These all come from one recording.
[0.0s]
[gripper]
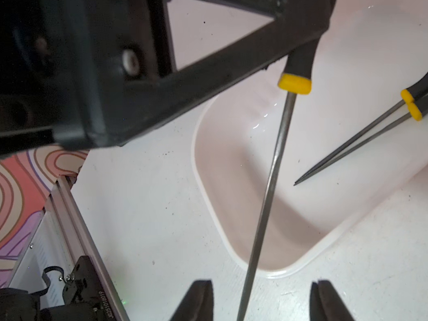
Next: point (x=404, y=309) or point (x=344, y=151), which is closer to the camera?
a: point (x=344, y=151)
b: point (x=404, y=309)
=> b
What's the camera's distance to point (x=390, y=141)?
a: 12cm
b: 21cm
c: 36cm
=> b
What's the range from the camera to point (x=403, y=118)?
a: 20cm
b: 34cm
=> a
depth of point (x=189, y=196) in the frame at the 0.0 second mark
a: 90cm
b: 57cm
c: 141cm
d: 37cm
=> d
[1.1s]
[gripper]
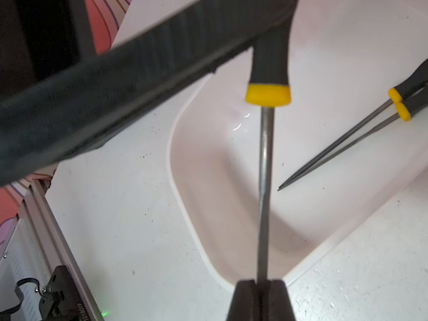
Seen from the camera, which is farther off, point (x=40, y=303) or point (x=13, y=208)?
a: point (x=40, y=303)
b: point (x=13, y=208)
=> b
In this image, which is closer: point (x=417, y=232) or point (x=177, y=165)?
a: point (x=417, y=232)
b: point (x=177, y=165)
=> a
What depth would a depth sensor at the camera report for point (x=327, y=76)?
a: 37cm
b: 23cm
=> b
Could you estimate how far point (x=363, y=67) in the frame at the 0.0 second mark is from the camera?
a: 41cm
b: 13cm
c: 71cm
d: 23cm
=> d
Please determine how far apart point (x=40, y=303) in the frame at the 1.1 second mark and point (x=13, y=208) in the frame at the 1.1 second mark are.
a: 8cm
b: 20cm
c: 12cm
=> b
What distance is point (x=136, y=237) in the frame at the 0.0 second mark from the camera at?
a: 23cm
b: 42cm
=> b
